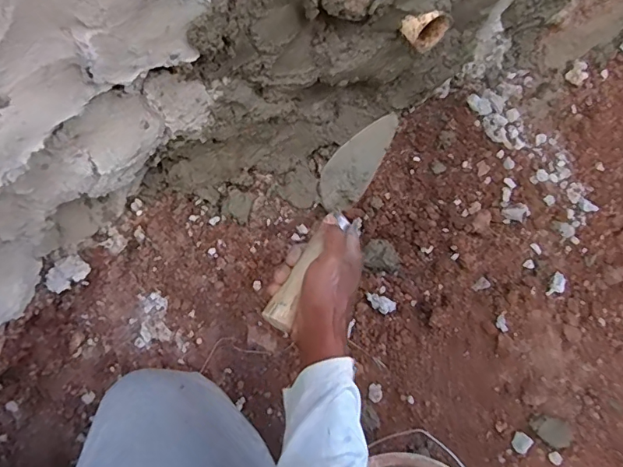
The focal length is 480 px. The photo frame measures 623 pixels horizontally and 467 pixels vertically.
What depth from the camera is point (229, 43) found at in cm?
57.0

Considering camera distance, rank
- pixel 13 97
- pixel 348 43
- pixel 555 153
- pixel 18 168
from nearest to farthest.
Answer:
pixel 13 97 → pixel 18 168 → pixel 348 43 → pixel 555 153

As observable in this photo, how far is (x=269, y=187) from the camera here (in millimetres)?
837

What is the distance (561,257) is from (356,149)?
1.518 feet

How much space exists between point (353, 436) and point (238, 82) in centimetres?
46.2

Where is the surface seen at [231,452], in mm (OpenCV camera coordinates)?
(-84, 231, 518)

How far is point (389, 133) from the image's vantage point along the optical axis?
58.0cm

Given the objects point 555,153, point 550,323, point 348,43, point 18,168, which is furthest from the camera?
point 555,153

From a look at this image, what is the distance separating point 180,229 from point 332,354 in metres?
0.465

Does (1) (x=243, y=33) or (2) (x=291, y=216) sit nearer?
(1) (x=243, y=33)

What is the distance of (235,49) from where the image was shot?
0.581m

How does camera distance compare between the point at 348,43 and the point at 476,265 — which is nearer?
the point at 348,43

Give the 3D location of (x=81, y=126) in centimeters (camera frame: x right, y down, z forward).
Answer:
(-26.6, -12.4, 56.5)

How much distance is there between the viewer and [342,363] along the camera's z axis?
0.429 m

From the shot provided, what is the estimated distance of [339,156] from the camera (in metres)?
0.538

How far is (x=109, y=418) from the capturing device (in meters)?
0.525

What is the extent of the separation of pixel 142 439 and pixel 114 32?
1.326 ft

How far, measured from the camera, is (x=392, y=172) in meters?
0.847

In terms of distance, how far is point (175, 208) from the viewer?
2.643ft

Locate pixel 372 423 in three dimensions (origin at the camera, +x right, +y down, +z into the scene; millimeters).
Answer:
(90, 277, 707)

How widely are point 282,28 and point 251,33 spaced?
0.043 metres

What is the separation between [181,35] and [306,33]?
0.190 m

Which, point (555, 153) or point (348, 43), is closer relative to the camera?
point (348, 43)
